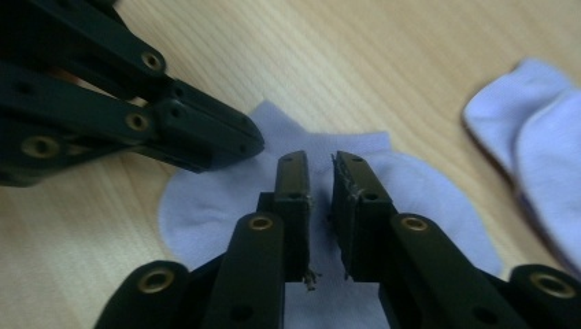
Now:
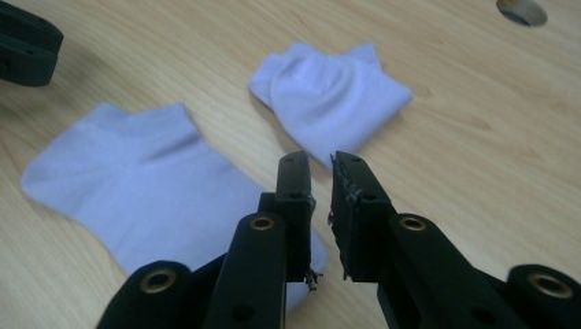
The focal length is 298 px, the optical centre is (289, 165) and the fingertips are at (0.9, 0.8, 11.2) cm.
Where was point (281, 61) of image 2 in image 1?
[521, 88]
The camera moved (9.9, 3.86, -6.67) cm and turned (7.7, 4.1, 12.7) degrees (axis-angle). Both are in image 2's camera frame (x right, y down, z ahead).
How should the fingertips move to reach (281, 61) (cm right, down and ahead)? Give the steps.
In image 1: (521, 88)
Lens distortion: small
Corrected for the turn = (521, 88) rotated by (-7.7, -4.1, -12.7) degrees = (465, 89)
Disparity in x = 465 - 281 = 184 px
Pixels from centre = 465 - 289 = 176 px
Depth = (focal length * move right - pixels from centre * move ahead) / disparity = (298 * 9.9 - 176 * (-6.67)) / 184 = (2950.2 - (-1173.92)) / 184 = 4124.12 / 184 = 22.4 cm
Right of the camera = (x - centre x) * depth / focal length = (281 - 289) * 22.4 / 298 = -0.6 cm
Down from the camera = (y - centre y) * depth / focal length = (61 - 165) * 22.4 / 298 = -7.8 cm
From the fingertips = (right, down, depth) - fingertips = (-0.6, -7.8, 22.4) - (0.9, 0.8, 11.2) = (-1.5, -8.6, 11.2) cm
Between the fingers? no
